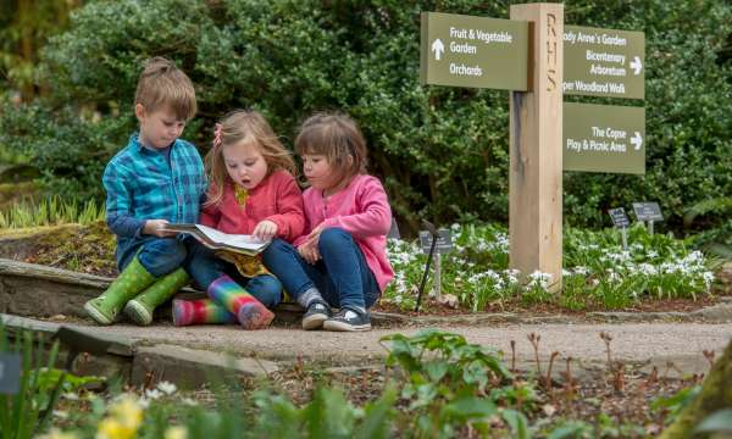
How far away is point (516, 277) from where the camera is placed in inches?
430

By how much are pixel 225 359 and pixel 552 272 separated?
446cm

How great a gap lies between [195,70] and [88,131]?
3.10ft

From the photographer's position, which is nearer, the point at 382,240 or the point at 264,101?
the point at 382,240

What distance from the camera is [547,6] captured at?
1077 centimetres

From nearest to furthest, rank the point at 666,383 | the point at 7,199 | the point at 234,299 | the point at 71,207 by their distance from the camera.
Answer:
the point at 666,383 < the point at 234,299 < the point at 71,207 < the point at 7,199

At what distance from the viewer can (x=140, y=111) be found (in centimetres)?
884

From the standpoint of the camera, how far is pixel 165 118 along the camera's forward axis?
877 cm

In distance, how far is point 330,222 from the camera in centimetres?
860

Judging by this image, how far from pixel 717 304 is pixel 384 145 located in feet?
13.9

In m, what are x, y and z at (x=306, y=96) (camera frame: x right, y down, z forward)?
(-0.43, -0.89, 14.44)

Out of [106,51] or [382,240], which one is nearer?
[382,240]

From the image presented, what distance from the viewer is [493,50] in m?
10.6

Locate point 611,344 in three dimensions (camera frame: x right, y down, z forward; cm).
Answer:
(91, 46, 734)

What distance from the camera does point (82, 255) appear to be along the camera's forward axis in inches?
459

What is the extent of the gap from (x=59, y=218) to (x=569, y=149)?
3.65m

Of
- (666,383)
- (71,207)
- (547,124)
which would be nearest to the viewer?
(666,383)

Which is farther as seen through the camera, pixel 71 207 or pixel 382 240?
pixel 71 207

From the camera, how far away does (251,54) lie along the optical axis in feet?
47.2

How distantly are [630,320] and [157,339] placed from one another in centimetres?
316

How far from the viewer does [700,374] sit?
231 inches

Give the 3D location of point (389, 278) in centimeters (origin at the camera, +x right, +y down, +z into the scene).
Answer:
(11, 27, 895)

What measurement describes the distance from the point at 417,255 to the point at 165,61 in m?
3.38
